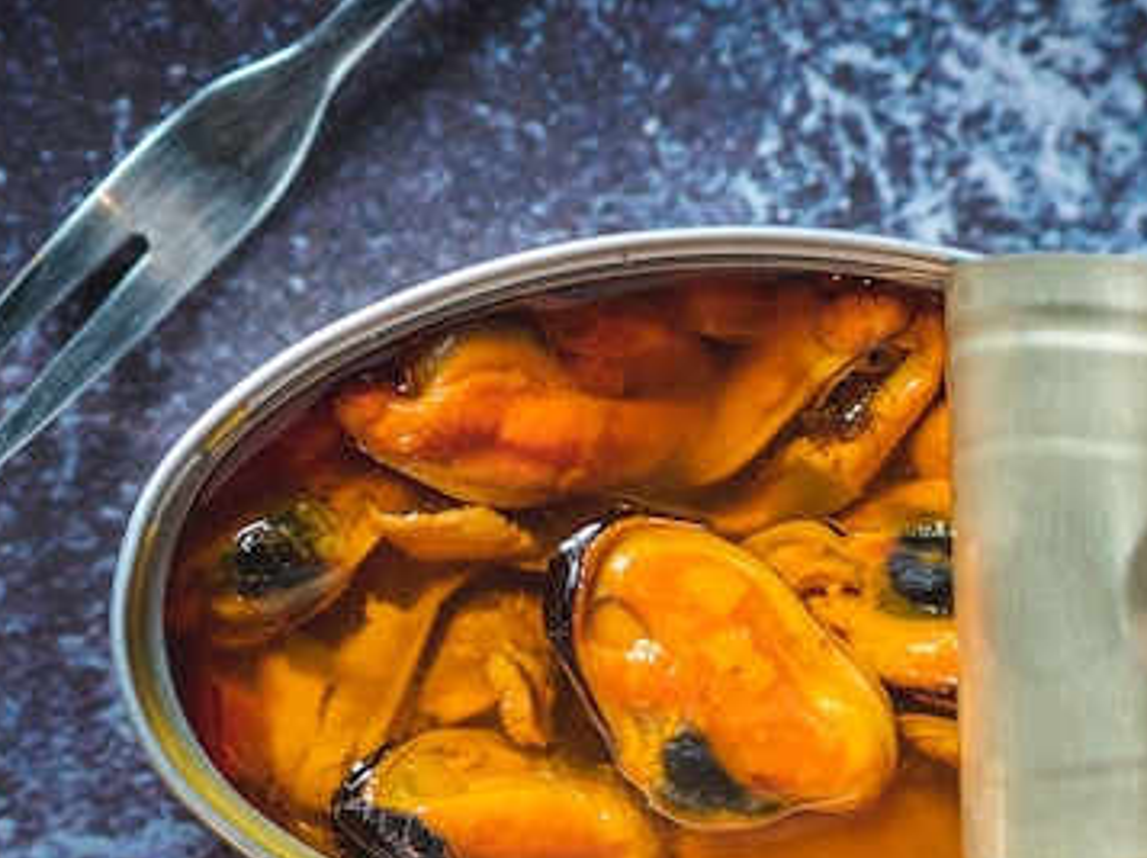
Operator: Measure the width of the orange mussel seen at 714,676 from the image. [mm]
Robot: My estimate is 19 millimeters.
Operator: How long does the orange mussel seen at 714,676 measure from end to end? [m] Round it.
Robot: Estimated 0.03 meters.
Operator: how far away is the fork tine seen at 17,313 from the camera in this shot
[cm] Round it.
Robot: 27 centimeters or so.
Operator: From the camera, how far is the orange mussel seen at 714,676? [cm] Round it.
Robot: Roughly 24 centimeters.
